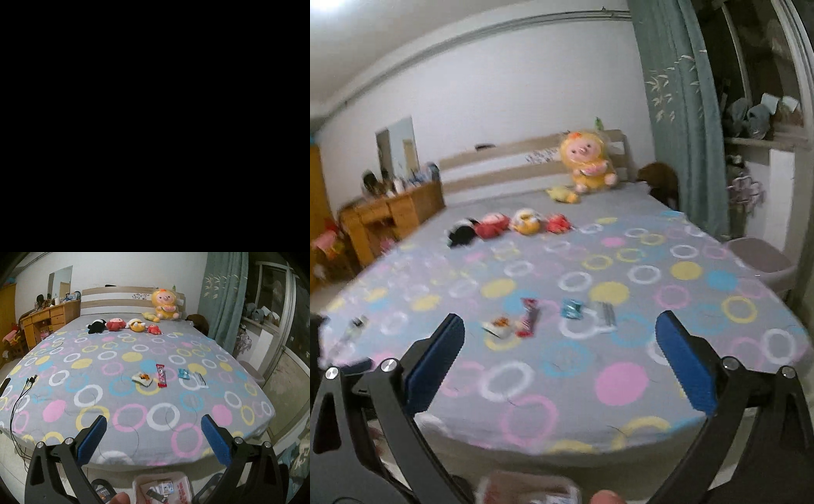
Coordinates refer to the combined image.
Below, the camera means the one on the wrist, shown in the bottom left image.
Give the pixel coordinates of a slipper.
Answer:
[103,490]

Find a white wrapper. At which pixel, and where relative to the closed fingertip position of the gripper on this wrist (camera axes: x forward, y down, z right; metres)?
(142, 381), offset (0.326, -0.039, -0.040)

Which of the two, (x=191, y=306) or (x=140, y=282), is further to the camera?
(x=191, y=306)

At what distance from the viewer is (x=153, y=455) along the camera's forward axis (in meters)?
0.27

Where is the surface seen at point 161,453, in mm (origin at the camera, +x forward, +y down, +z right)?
(271, 185, 21)

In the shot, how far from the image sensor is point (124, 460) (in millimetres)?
248

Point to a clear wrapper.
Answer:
[200,379]

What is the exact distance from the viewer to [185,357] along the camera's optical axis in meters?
0.70

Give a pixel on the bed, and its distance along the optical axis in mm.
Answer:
(136, 407), 369 mm

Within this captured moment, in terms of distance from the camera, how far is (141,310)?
1.70 meters

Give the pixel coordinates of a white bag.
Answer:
(182,487)

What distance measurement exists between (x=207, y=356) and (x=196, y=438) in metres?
0.65

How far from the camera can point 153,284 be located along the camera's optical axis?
58.89 inches

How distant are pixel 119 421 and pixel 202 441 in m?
0.25

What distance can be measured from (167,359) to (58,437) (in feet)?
1.98

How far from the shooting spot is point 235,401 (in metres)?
0.45

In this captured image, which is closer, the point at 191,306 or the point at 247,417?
the point at 247,417

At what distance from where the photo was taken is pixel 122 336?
2.792ft

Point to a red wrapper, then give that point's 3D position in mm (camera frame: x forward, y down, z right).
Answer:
(161, 375), at (484, -27, 32)

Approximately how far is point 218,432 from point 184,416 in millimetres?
298

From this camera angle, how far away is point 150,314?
4.660 feet

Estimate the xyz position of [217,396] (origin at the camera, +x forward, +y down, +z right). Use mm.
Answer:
(465, 59, 281)

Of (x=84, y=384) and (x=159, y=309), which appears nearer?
(x=84, y=384)
